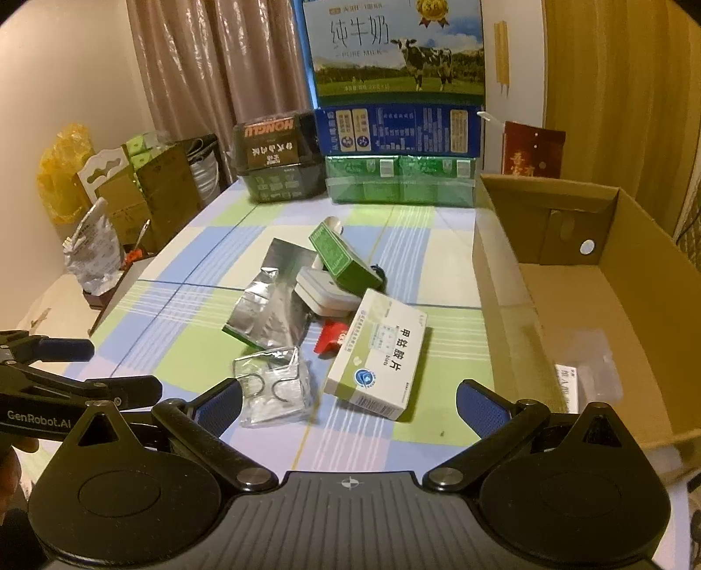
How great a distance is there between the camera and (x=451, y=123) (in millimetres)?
448

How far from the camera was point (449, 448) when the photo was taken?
25.1 centimetres

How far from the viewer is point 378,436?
0.27m

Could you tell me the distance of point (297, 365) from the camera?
30.6 cm

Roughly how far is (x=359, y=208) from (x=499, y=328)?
1.236 ft

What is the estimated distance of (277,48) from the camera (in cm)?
117.9

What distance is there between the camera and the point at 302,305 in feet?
1.25

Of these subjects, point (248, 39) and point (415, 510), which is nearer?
point (415, 510)

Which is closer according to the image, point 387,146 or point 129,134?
point 387,146

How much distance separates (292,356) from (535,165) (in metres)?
0.45

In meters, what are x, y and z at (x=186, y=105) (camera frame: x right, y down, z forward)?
(-0.917, -1.120, 1.449)

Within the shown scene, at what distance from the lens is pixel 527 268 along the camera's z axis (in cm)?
40.1

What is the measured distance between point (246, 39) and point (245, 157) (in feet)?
3.85

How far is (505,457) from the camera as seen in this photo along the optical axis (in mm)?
63

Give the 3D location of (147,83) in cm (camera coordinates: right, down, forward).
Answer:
(-116.6, -127.9, 131.6)

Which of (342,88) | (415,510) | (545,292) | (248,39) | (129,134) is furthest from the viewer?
(129,134)

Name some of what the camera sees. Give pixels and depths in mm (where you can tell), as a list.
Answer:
- open cardboard box (621, 307): 322 mm
- small red packet (332, 340)
- clear packet (587, 373)
- white medicine box (378, 350): 296 mm

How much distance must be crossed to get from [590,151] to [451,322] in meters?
0.61
